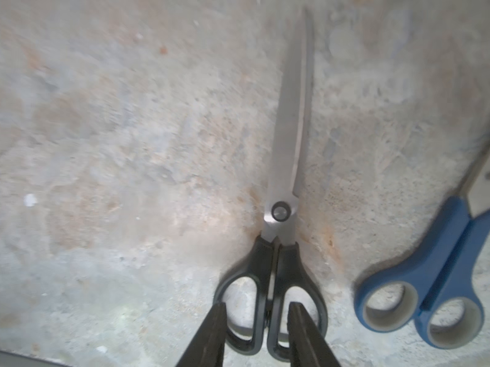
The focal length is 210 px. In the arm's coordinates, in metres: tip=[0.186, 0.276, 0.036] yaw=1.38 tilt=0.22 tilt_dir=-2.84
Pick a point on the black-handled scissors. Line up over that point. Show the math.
Black-handled scissors: at (273, 257)
Going straight down, the gripper lands at: (263, 282)
Gap right in the image: about 0.005 m
Gap up in the image: about 0.013 m
Image right, in the arm's axes = (cos(yaw), sin(yaw)) = (cos(1.38), sin(1.38)) = (0.190, 0.982)
Image up, in the arm's axes = (-sin(yaw), cos(yaw)) = (-0.982, 0.190)
Move = gap right * image right + gap up * image up = 0.005 * (0.190, 0.982) + 0.013 * (-0.982, 0.190) = (-0.012, 0.007) m
New position = tip + move = (0.186, 0.276) + (-0.012, 0.007) = (0.174, 0.283) m
Distance to move = sqrt((-0.012)^2 + 0.007^2) = 0.014 m
Lined up before moving (within 0.02 m)? 0.014 < 0.02, so yes
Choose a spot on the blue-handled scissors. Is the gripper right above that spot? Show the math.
Blue-handled scissors: at (434, 276)
Going straight down, the gripper lands at: (263, 282)
Gap right in the image: about 0.088 m
Gap up in the image: about 0.009 m
Image right, in the arm's axes = (cos(yaw), sin(yaw)) = (cos(1.38), sin(1.38)) = (0.190, 0.982)
Image up, in the arm's axes = (-sin(yaw), cos(yaw)) = (-0.982, 0.190)
Move = gap right * image right + gap up * image up = 0.088 * (0.190, 0.982) + 0.009 * (-0.982, 0.190) = (0.008, 0.088) m
New position = tip + move = (0.186, 0.276) + (0.008, 0.088) = (0.194, 0.364) m
Distance to move = sqrt(0.008^2 + 0.088^2) = 0.088 m
Lined up (within 0.02 m)? 0.088 >= 0.02, so no
